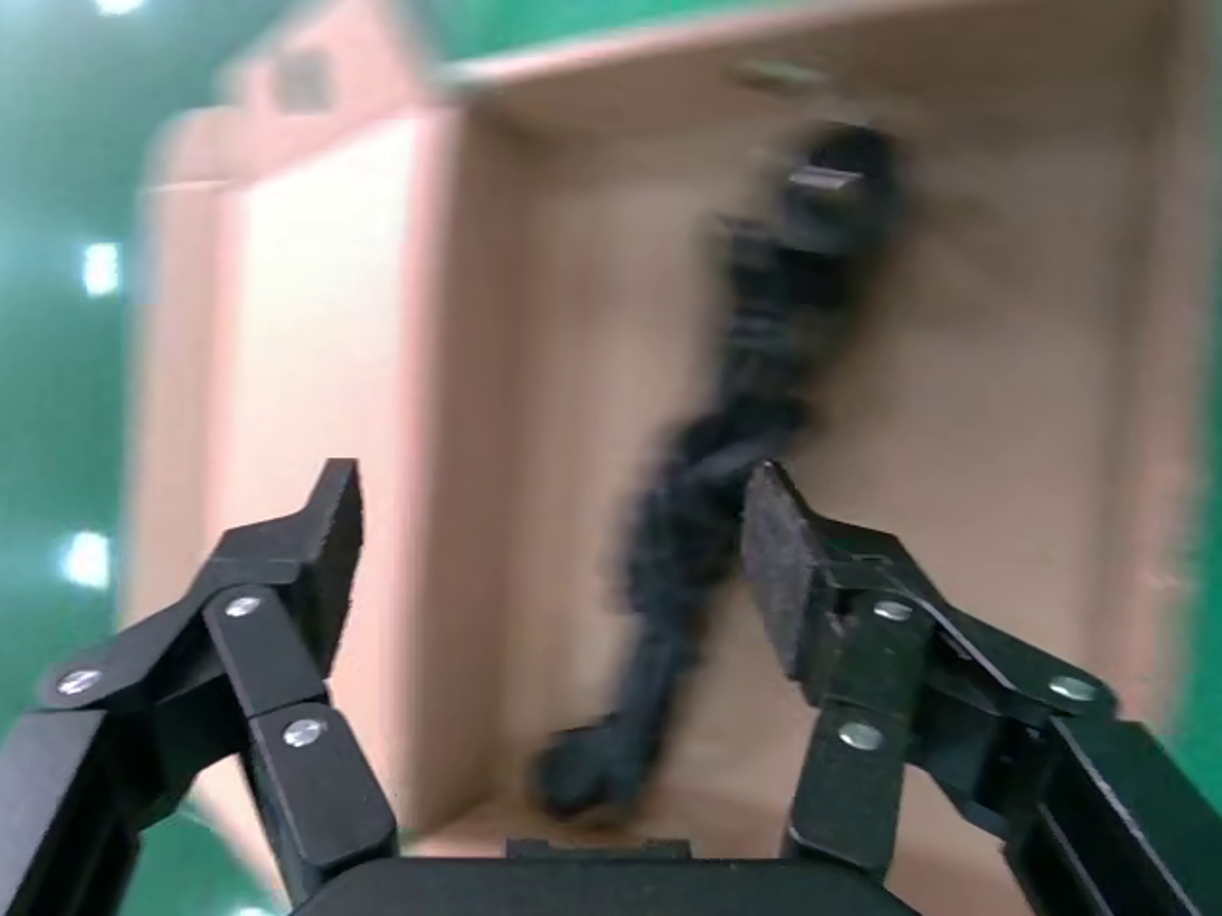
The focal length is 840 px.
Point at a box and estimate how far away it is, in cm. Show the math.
Location: (437, 305)
Endpoints: (137, 424), (1197, 424)
Size in pixels = 1197 - 137 = 1060 px
True size ≈ 35.6 cm
Depth = focal length · true size / size in pixels = 840 · 35.6 / 1060 = 28.2 cm
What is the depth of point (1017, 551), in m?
0.22
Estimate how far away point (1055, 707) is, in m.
0.10
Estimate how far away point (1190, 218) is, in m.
0.18
